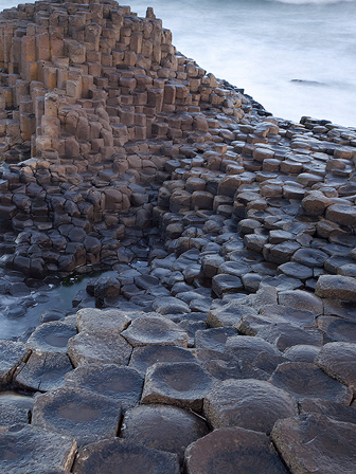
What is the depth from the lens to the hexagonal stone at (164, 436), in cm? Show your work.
Edge pixels: (125, 413), (196, 440)
True size across the line of sight ≈ 34.1 cm
Size in pixels = √((196 − 125)² + (440 − 413)²) = 76 px
Focal length ≈ 530 px
Depth = focal length × true size / size in pixels = 530 × 34.1 / 76 = 237.8 cm
